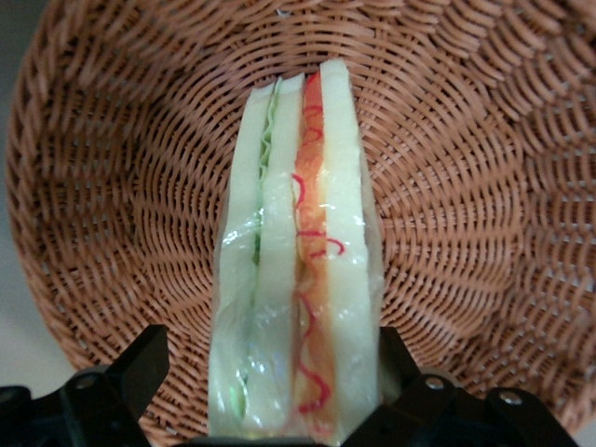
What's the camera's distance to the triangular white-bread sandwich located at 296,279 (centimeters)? About 10.8 cm.
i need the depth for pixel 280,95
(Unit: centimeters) About 15.2 cm.
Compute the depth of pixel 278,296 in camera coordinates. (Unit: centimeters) About 10.7 cm.
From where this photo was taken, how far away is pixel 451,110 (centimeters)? About 16.8 cm.
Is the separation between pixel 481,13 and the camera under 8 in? Yes.
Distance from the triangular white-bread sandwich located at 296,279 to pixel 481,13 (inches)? About 5.0 in.
